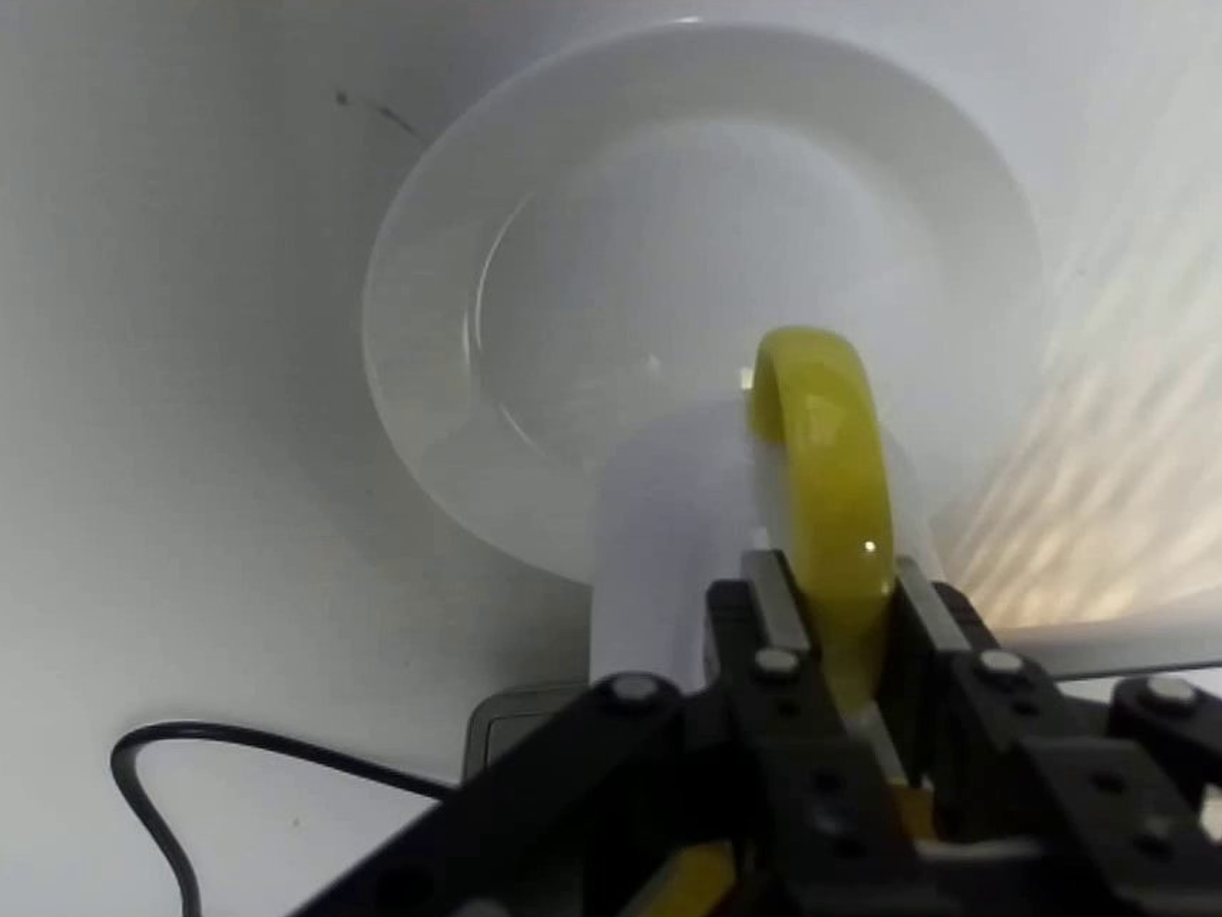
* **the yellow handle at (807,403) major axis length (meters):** 0.062
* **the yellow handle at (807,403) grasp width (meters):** 0.016
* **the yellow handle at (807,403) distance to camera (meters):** 0.162
